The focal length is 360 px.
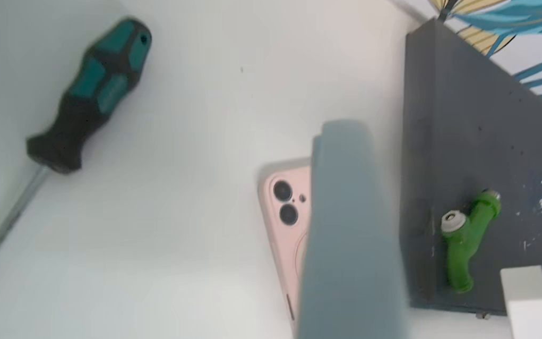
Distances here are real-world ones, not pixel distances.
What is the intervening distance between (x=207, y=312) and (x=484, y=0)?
0.446 m

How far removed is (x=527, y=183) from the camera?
15.49 inches

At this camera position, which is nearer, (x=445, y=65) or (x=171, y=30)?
(x=171, y=30)

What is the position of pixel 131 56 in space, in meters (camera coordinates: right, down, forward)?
(-0.080, -0.063, 0.239)

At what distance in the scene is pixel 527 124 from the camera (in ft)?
1.378

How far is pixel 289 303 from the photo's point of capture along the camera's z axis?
271 mm

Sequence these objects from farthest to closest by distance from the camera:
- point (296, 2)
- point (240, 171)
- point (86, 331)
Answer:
point (296, 2) → point (240, 171) → point (86, 331)

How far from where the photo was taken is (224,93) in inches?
11.46

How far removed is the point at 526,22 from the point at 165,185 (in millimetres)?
471

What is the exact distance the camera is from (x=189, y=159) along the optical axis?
0.267 metres

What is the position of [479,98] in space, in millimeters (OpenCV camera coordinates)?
(239, -77, 377)

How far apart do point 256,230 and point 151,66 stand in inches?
5.12

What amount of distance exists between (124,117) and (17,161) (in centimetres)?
5.9

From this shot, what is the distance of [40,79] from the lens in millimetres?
242

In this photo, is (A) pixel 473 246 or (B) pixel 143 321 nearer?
(B) pixel 143 321

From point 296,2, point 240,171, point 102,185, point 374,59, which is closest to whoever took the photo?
point 102,185

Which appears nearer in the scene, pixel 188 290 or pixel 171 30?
pixel 188 290

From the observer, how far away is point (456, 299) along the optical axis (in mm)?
293

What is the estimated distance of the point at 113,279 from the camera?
23.1 cm

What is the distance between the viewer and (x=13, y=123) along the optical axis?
23.1 cm

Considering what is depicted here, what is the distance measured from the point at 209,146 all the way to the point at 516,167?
360 mm

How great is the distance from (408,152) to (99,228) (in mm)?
277

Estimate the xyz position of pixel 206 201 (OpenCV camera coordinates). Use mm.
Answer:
(-43, 22, 265)
